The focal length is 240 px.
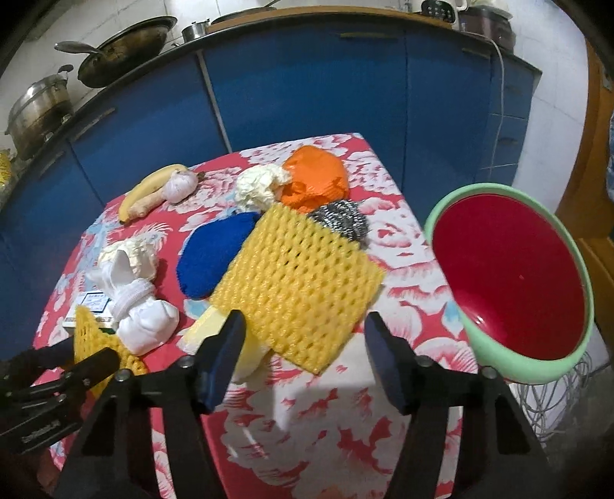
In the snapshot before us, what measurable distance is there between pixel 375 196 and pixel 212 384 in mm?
218

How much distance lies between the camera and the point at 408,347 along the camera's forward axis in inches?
3.36

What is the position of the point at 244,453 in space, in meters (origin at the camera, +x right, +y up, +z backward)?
(-0.035, -0.114, -0.096)

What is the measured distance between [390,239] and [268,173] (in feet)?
0.400

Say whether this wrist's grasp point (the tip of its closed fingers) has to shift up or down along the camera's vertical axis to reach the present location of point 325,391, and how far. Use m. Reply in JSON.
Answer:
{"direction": "down", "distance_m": 0.042}

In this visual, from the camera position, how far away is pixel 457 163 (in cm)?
65.8

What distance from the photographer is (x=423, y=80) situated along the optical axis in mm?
434

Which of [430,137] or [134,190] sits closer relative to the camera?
[134,190]

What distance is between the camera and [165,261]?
21.6cm

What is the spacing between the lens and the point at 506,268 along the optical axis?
27.3 centimetres

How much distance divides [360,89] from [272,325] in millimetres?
545

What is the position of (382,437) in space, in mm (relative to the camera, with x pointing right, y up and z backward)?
(41, -99, -94)

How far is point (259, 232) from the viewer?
5.74 inches

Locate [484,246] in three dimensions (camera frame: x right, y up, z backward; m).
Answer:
(0.270, 0.012, -0.281)

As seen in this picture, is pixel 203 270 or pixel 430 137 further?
pixel 430 137

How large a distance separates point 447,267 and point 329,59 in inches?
18.66

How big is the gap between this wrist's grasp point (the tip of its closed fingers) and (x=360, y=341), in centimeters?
3.8

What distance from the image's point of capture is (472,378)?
6.3 cm

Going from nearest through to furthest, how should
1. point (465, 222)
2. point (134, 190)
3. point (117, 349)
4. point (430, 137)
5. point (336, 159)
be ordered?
point (117, 349), point (336, 159), point (465, 222), point (134, 190), point (430, 137)

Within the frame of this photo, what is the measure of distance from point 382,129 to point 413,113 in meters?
0.108

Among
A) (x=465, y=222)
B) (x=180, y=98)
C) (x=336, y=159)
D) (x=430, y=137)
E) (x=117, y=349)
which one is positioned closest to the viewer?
(x=117, y=349)

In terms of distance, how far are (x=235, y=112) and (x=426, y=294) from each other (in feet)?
1.600

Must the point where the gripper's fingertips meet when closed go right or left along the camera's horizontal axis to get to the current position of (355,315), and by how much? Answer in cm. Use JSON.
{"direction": "right", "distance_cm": 3.0}

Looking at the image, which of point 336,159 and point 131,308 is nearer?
point 131,308

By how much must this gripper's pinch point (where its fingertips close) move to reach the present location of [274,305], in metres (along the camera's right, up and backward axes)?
(-0.019, 0.007, -0.004)

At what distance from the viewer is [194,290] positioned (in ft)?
0.555

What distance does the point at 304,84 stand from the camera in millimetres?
412
